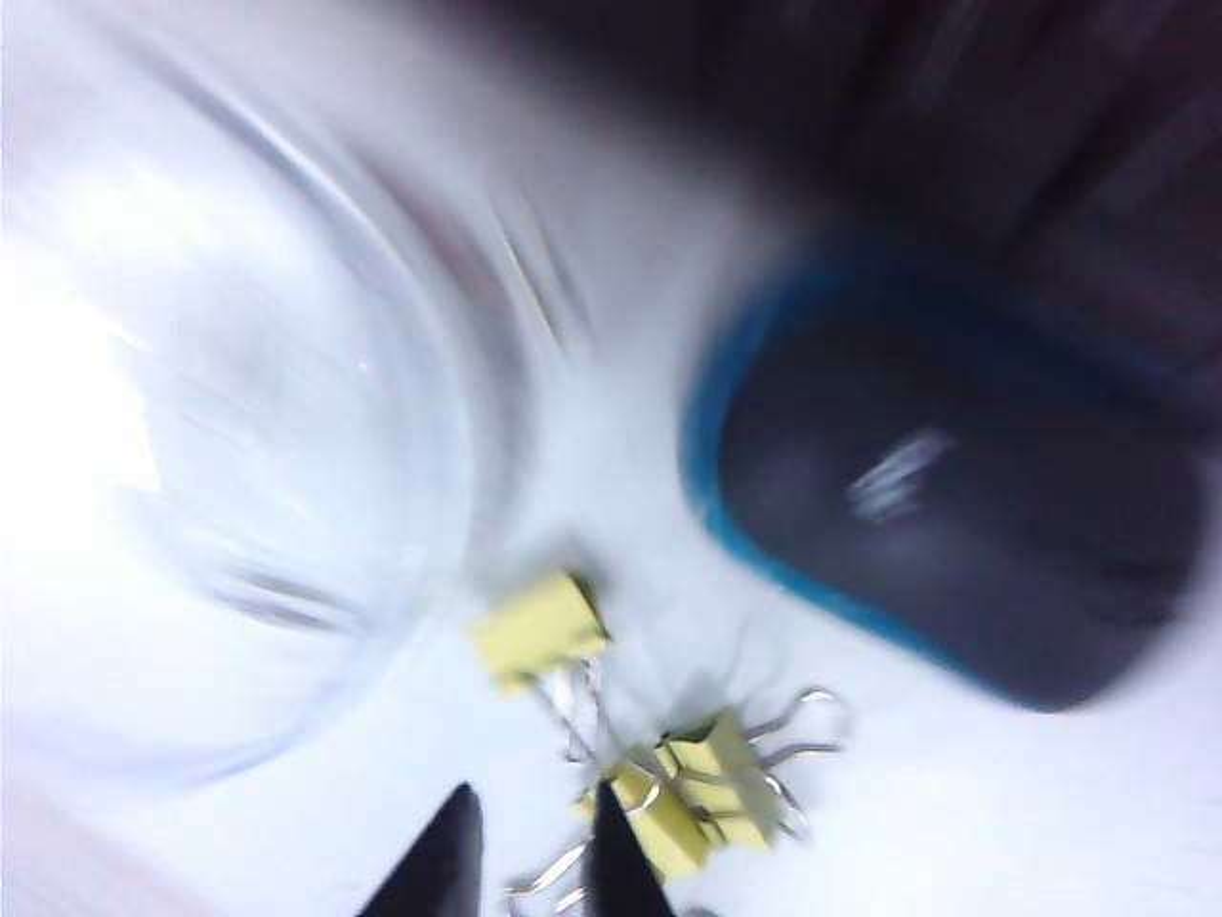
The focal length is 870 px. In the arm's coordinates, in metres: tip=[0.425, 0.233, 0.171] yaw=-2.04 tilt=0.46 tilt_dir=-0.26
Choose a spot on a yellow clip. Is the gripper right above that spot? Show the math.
Yellow clip: pixel (548, 629)
Going straight down, the gripper lands at: (623, 601)
Gap right in the picture ≈ -0.014 m
Gap up in the picture ≈ -0.005 m
Picture right, in the arm's axes = (cos(yaw), sin(yaw)) = (cos(-2.04), sin(-2.04)) = (-0.452, -0.892)
Picture up, in the arm's axes = (-sin(yaw), cos(yaw)) = (0.892, -0.452)
Move = gap right × picture right + gap up × picture up = -0.014 × (-0.452, -0.892) + (-0.005) × (0.892, -0.452) = (0.002, 0.015) m
Target = tip + move = (0.425, 0.233) + (0.002, 0.015) = (0.427, 0.248) m
Distance to move = √(0.002² + 0.015²) = 0.015 m
Lined up (within 0.02 m)? 0.015 < 0.02, so yes
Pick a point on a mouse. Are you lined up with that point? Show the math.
Mouse: pixel (944, 476)
Going straight down, the gripper lands at: (623, 601)
Gap right in the picture ≈ 0.051 m
Gap up in the picture ≈ 0.032 m
Picture right, in the arm's axes = (cos(yaw), sin(yaw)) = (cos(-2.04), sin(-2.04)) = (-0.452, -0.892)
Picture up, in the arm's axes = (-sin(yaw), cos(yaw)) = (0.892, -0.452)
Move = gap right × picture right + gap up × picture up = 0.051 × (-0.452, -0.892) + 0.032 × (0.892, -0.452) = (0.005, -0.060) m
Target = tip + move = (0.425, 0.233) + (0.005, -0.060) = (0.430, 0.173) m
Distance to move = √(0.005² + (-0.060)²) = 0.060 m
Lined up (within 0.02 m)? 0.060 ≥ 0.02, so no
